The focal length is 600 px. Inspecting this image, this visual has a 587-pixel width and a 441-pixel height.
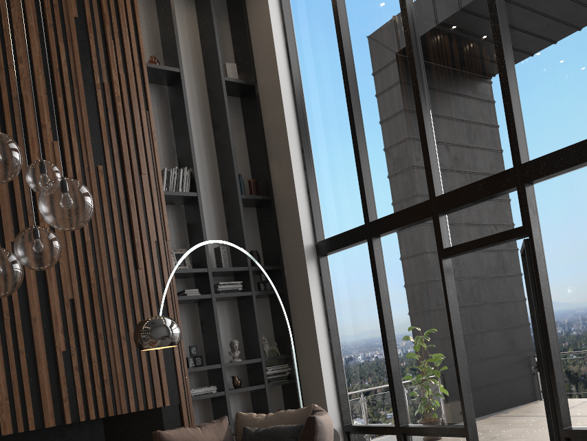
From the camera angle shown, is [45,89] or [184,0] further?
[184,0]

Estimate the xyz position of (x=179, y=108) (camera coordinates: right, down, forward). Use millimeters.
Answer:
(-1235, -1188, 6880)

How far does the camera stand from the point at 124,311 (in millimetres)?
5585

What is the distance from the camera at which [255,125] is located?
742 centimetres

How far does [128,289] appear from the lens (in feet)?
18.6

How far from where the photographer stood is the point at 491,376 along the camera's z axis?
353 inches

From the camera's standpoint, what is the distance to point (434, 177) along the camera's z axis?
18.1ft

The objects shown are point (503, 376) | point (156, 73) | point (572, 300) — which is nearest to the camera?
point (572, 300)

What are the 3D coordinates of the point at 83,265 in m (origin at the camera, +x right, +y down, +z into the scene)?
(-1.90, 0.41, 5.47)

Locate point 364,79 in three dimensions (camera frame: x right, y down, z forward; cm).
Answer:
(71, -138, 639)

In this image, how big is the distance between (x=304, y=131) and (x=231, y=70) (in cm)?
118

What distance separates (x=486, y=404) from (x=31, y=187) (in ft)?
25.2

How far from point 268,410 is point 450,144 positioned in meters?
3.29

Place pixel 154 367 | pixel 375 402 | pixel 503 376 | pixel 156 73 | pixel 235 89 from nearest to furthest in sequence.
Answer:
pixel 154 367, pixel 375 402, pixel 156 73, pixel 235 89, pixel 503 376

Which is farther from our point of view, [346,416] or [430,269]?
[346,416]

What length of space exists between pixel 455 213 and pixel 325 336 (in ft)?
6.72

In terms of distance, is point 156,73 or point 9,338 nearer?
point 9,338

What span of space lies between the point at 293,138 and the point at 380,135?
1190 mm

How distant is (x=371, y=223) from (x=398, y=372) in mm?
1511

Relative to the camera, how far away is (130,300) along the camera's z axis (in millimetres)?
5652

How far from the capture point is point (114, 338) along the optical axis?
17.8 feet

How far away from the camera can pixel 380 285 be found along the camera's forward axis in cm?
599

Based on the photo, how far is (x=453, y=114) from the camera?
548 cm
